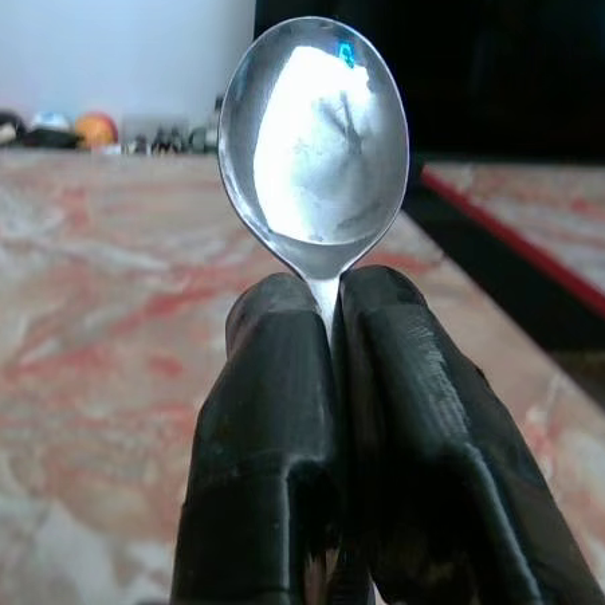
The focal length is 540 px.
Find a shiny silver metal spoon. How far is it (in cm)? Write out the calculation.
Location: (315, 142)
Opposite edges: (242, 57), (388, 226)
Size in the image = sqrt((388 - 242)**2 + (226 - 57)**2) = 223 px
Real size ~ 4.9 cm
Depth = focal length * real size / size in the image = 540 * 4.9 / 223 = 11.9 cm
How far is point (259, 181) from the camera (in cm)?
11.4
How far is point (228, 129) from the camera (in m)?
0.116
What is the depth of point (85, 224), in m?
0.560
